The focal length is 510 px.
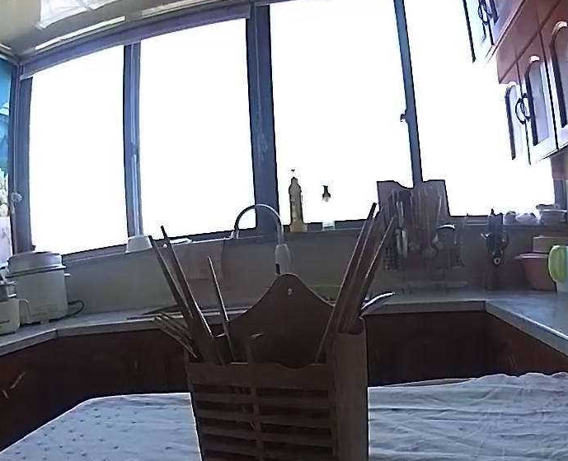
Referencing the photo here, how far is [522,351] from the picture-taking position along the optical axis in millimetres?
988

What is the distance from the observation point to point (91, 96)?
2.498m

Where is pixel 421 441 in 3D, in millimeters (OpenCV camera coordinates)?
(141, 212, 472)

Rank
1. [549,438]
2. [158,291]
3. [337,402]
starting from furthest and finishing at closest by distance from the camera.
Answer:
[158,291] → [549,438] → [337,402]

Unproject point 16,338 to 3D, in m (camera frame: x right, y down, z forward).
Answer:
(-0.882, 0.298, 1.483)

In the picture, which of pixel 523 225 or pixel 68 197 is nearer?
pixel 523 225

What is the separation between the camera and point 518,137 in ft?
5.939

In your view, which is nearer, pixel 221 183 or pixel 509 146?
pixel 509 146

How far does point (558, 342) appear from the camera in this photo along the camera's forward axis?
0.755m

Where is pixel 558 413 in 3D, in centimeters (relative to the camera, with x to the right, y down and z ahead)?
(32.4, 19.9, 50.5)

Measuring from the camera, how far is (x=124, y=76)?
2.462 metres

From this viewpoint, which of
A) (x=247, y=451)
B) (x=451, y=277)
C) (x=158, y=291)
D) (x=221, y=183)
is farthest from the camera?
(x=221, y=183)

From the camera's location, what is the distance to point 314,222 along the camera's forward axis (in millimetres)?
2138

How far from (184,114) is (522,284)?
5.552 ft

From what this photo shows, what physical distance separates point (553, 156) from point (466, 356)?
72.7 cm

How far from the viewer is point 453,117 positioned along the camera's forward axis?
85.66 inches

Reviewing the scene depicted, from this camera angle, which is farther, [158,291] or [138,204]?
[138,204]

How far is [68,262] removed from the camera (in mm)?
2299

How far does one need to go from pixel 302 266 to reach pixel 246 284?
243 mm

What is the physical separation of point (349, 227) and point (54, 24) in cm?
190.8

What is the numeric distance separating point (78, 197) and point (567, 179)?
2.313 meters

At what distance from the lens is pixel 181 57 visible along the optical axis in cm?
243.9

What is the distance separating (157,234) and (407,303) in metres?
1.366
